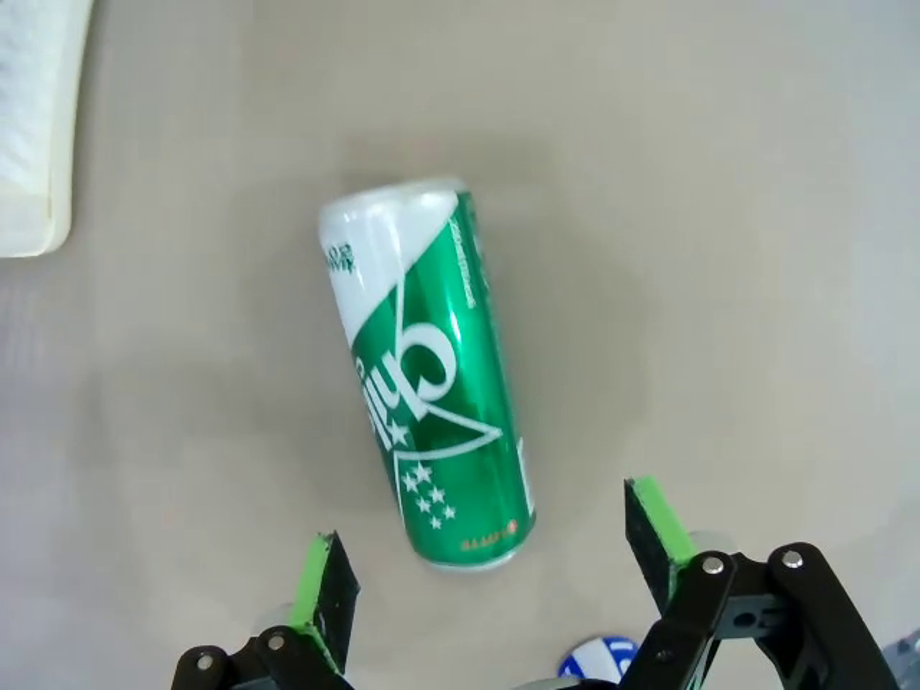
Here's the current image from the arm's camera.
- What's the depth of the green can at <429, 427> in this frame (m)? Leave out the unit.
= 0.163
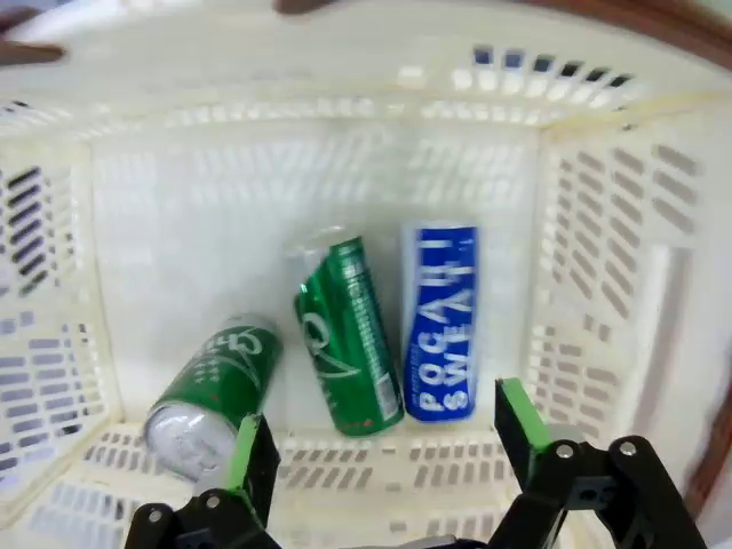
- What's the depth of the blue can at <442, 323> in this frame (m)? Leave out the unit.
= 0.221
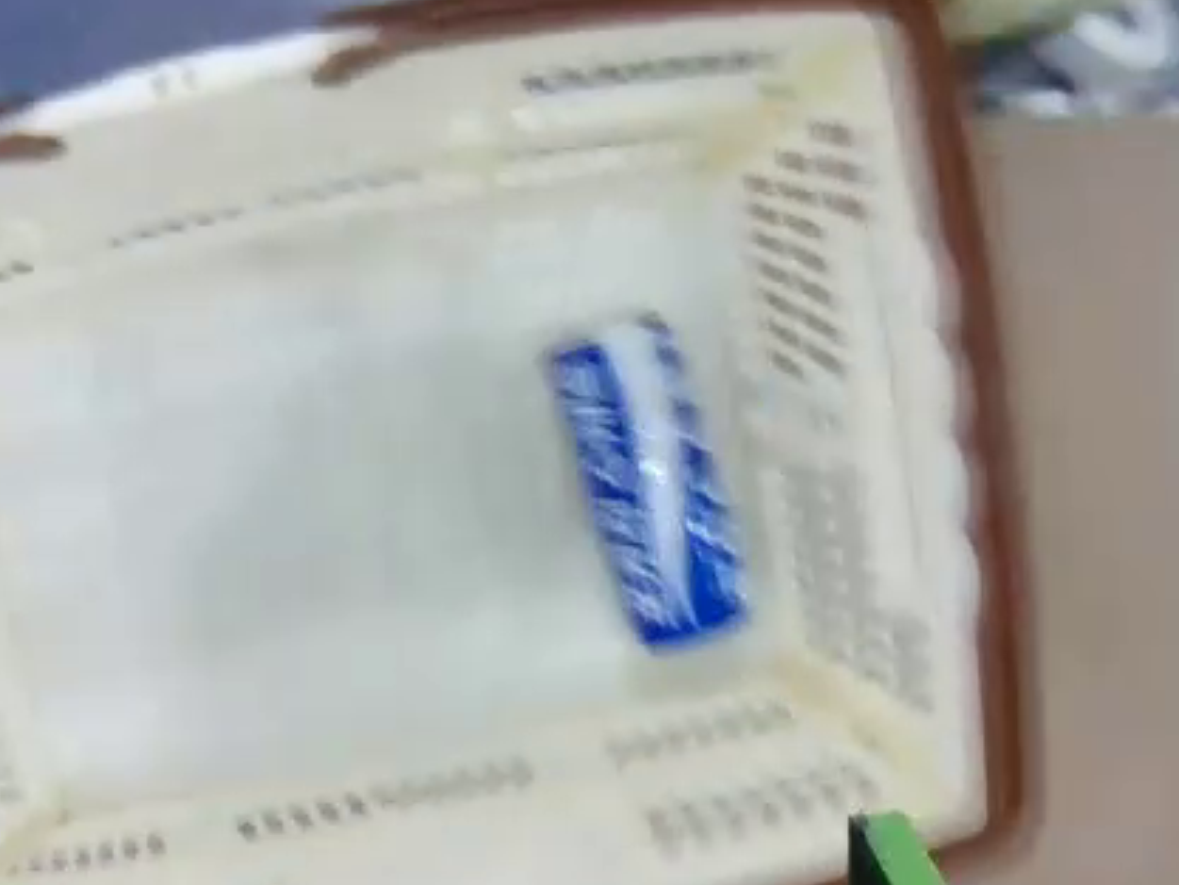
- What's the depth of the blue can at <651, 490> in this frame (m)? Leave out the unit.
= 0.421
